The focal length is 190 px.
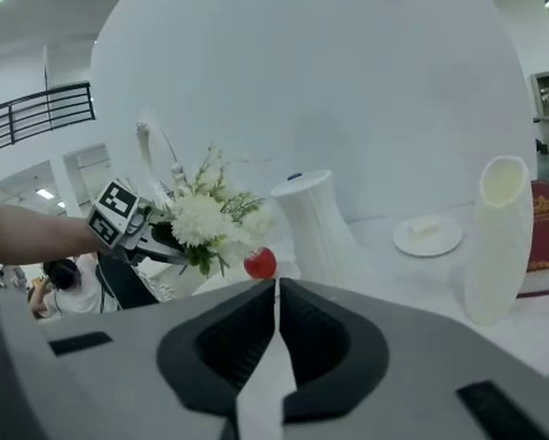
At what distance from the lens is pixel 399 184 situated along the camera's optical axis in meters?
0.443

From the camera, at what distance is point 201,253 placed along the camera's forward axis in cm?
31.6

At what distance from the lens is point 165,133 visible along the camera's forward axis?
3.159 ft

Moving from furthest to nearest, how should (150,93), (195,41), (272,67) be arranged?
(150,93)
(195,41)
(272,67)

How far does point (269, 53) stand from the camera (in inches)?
17.18

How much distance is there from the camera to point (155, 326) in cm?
6.0

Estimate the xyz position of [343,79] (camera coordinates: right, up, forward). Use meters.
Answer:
(0.184, 0.358, 0.381)

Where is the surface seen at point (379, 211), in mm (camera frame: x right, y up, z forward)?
(313, 18, 513)

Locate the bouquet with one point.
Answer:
(202, 216)

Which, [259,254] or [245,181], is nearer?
[259,254]

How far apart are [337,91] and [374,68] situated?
0.113m

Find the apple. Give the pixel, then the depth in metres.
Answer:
(259, 263), 0.456 metres

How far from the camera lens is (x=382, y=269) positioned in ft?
1.161

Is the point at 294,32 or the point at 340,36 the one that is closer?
the point at 340,36

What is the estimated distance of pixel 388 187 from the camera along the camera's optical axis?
465 mm

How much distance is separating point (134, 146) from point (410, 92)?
192.0 cm

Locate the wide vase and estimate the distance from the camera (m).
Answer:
(314, 223), 0.212 m

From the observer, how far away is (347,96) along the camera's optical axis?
40.0cm

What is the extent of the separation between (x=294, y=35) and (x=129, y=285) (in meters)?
2.010

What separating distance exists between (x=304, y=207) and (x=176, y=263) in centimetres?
24.9
